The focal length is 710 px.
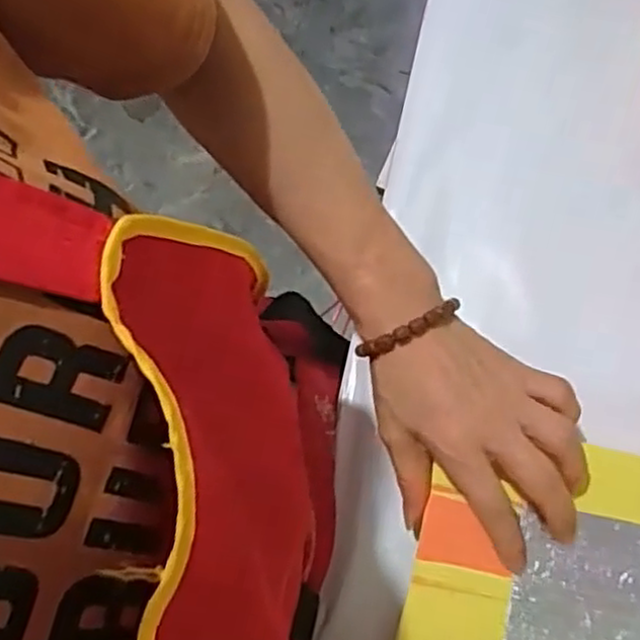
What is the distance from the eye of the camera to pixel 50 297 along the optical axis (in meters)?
0.185

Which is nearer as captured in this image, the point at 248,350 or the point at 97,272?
the point at 97,272

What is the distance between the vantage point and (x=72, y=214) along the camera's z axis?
7.53 inches

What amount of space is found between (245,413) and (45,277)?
0.103 metres

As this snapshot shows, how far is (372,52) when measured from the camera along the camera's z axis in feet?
5.253

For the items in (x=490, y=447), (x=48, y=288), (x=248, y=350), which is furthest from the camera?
(x=490, y=447)

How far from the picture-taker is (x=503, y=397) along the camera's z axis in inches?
14.06

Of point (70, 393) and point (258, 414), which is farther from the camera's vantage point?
point (258, 414)

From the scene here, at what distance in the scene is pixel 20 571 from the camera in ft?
0.609

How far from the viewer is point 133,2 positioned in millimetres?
267

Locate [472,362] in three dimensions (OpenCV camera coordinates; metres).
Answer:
(0.081, 0.022, 0.365)

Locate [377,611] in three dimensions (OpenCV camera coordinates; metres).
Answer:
(0.034, 0.160, 0.403)

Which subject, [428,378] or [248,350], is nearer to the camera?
[248,350]

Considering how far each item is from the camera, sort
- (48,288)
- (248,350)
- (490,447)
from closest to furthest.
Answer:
(48,288) < (248,350) < (490,447)

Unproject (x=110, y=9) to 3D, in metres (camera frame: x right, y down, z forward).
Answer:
(-0.075, -0.114, 0.265)

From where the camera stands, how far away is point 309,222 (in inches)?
14.35

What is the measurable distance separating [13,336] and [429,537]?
0.984 ft

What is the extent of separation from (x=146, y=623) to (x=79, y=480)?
0.131 ft

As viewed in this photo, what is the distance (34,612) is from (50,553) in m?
0.014

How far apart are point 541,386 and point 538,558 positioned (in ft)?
0.299

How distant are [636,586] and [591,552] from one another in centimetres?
2.8

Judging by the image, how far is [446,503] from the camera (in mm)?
420

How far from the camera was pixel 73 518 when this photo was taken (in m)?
0.195
